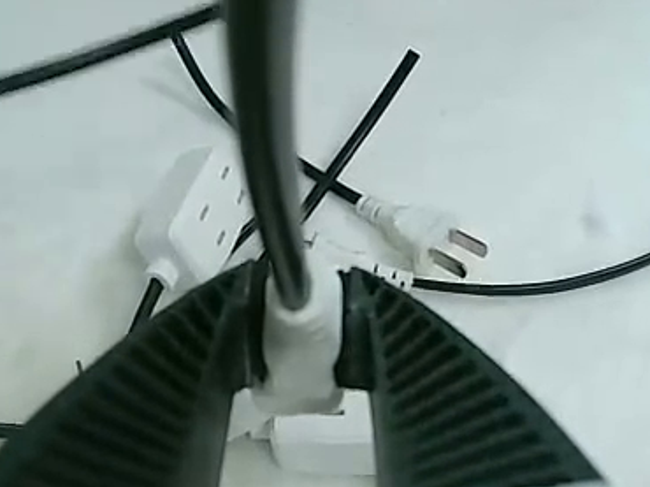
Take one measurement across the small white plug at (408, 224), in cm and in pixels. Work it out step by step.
Actual span ≈ 4.7 cm
Edges: (373, 197), (467, 271)
Apparent span = √((467 - 373)² + (271 - 197)²) = 120 px
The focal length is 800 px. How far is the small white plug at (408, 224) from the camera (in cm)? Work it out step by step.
Depth = focal length · actual span / apparent span = 800 · 4.7 / 120 = 31.3 cm
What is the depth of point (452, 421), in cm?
9.4
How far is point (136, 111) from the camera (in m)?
0.360
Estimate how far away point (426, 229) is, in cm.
29.7
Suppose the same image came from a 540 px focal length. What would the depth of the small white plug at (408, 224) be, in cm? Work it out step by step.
Depth = focal length · actual span / apparent span = 540 · 4.7 / 120 = 21.1 cm
